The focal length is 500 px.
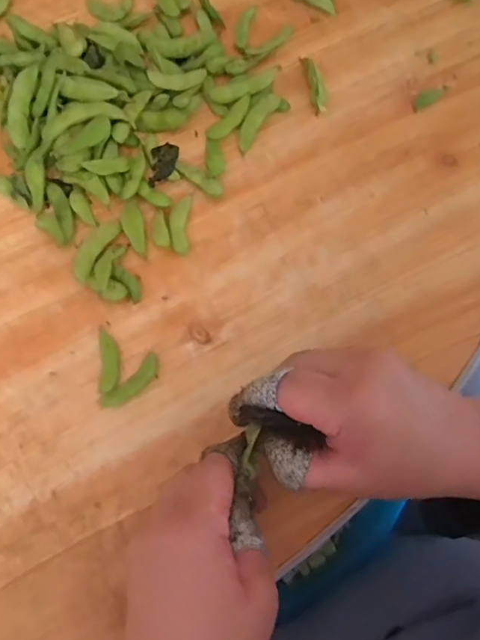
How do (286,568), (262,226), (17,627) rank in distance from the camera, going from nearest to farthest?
(17,627) → (262,226) → (286,568)

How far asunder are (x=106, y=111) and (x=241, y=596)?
319 millimetres

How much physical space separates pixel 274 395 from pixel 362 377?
44mm

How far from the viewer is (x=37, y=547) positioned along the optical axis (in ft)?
1.027

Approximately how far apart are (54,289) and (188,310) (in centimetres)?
9.6

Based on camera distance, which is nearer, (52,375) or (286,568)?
(52,375)

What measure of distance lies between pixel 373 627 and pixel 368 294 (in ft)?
0.751

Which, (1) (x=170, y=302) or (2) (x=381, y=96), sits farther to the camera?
(2) (x=381, y=96)

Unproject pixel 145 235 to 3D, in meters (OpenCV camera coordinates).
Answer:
(-0.069, -0.061, 0.364)

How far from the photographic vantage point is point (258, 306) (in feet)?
1.167

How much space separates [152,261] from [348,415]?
0.190 m

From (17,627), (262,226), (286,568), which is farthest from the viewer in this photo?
(286,568)

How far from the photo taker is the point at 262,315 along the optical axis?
0.354 metres

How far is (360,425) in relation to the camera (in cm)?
23.9

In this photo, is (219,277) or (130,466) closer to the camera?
(130,466)

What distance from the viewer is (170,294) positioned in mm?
357

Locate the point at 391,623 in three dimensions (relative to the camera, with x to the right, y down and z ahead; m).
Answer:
(0.102, 0.204, 0.339)

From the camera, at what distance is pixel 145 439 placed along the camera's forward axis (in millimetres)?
332

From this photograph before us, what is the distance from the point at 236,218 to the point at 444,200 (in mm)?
160

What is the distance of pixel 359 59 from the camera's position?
16.37 inches

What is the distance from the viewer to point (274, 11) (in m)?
0.424

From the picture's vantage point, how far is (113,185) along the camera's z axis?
0.370 meters

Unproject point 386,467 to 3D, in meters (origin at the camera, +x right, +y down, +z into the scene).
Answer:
(0.072, 0.072, 0.246)
